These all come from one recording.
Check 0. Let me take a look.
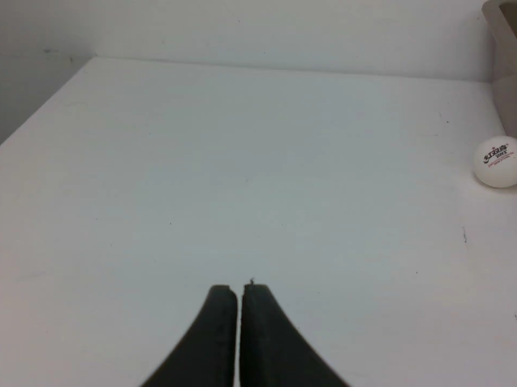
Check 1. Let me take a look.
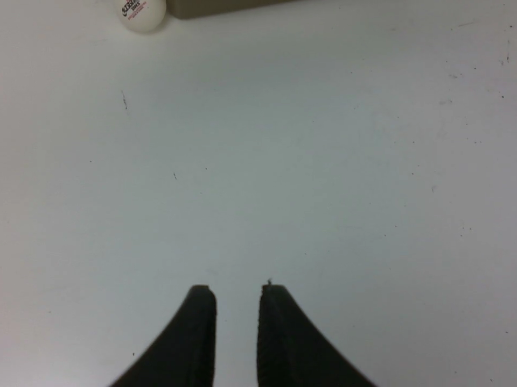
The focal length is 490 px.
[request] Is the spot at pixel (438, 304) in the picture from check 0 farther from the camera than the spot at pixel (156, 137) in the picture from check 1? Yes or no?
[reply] No
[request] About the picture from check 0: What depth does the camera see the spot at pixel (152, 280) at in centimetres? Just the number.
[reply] 31.5
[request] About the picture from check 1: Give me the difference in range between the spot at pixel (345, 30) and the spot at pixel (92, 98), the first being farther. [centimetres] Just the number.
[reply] 7.2
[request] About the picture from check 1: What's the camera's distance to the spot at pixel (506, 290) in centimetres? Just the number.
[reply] 37.3
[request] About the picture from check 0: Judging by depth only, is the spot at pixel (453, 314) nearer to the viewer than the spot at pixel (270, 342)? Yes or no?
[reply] No
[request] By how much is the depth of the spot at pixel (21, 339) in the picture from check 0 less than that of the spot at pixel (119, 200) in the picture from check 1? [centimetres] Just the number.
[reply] 6.3
